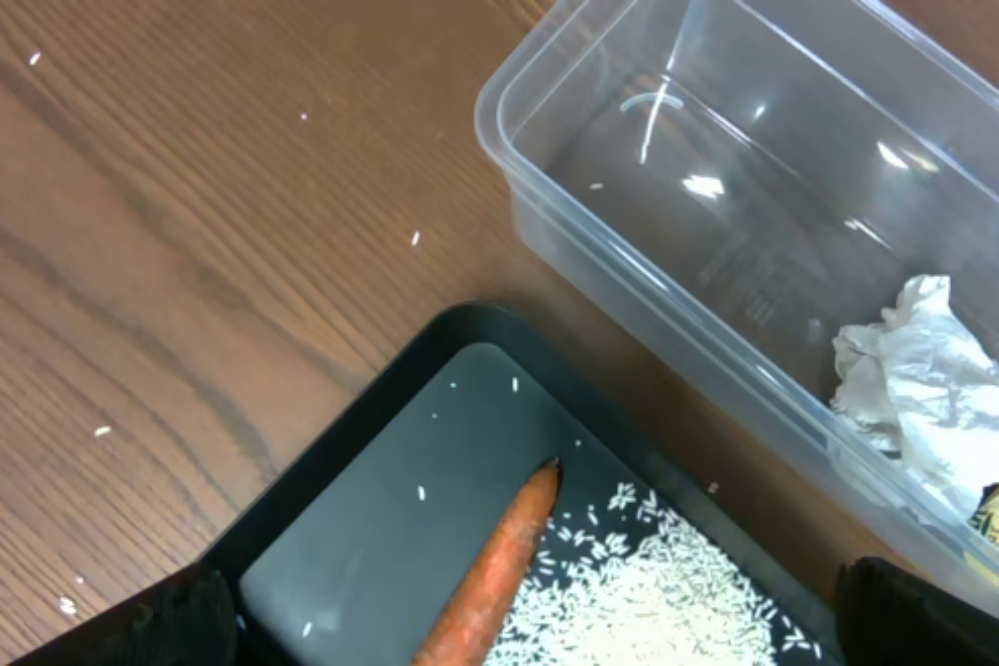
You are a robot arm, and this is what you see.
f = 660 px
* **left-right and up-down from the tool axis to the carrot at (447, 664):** 1.3 in to the left, 6.0 in down.
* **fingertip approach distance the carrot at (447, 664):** 4.4 in.
